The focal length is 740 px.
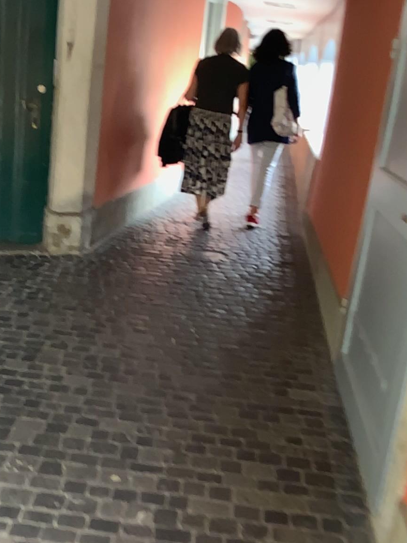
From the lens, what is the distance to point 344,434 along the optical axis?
3120 millimetres

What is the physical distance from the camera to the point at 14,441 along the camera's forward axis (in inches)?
109

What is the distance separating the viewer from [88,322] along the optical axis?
406 cm

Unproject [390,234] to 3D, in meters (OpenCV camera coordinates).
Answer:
(0.74, -0.14, 3.03)

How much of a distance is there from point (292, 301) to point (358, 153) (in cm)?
105

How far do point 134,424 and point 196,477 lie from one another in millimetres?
446

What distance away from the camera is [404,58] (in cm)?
330

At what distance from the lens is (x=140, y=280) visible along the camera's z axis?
4834mm

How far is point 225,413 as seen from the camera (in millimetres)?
3219

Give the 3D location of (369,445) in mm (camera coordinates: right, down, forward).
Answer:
(617, 648, 2776)

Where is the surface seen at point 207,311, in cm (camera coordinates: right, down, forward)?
(2, 24, 440)

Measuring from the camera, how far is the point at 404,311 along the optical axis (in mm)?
2593

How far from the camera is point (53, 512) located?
2369mm

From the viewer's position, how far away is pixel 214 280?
497 cm
